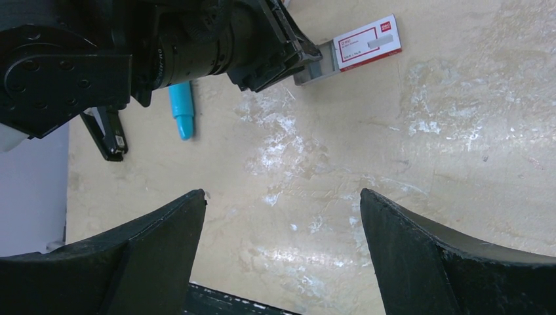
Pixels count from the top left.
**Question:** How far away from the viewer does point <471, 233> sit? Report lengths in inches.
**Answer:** 10.6in.

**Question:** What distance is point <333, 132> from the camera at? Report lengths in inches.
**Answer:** 13.4in.

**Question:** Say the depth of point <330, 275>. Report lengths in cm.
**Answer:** 33.7cm.

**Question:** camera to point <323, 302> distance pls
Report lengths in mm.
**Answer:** 340mm.

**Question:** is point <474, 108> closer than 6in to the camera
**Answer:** No.

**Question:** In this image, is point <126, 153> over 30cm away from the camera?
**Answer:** Yes.

